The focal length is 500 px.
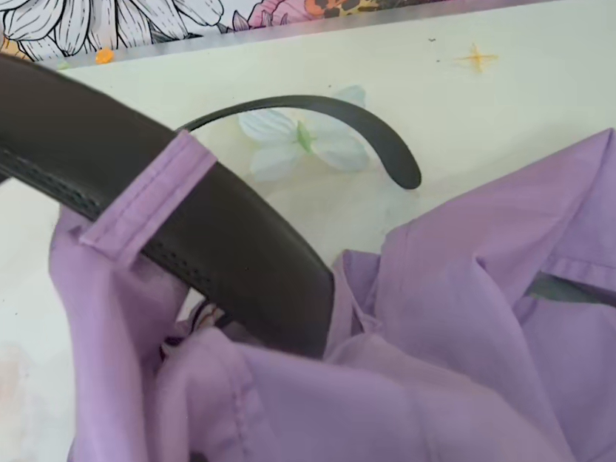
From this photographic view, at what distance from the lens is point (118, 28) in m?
0.492

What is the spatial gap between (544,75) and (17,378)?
444 mm

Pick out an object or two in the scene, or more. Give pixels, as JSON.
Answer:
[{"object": "belt", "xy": [243, 259]}]

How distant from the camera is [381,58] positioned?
0.448 metres

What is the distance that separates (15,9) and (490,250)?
0.489 meters

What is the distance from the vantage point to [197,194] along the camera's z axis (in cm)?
12.3

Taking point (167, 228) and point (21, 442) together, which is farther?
point (21, 442)

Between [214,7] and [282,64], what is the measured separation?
0.332 ft

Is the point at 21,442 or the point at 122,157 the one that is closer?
the point at 122,157

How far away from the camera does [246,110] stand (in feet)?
1.414

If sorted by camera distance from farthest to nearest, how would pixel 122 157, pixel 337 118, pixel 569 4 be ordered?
1. pixel 569 4
2. pixel 337 118
3. pixel 122 157

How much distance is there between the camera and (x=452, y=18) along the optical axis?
465 millimetres

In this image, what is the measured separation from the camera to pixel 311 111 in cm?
42.4

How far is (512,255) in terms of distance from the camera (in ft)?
0.961

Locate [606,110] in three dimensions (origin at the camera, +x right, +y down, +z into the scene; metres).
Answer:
(0.197, -0.081, 0.408)

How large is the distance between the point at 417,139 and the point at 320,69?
106mm

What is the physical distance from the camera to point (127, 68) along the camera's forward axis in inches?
18.47

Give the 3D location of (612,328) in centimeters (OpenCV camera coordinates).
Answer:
(14.4, 4.3, 30.1)
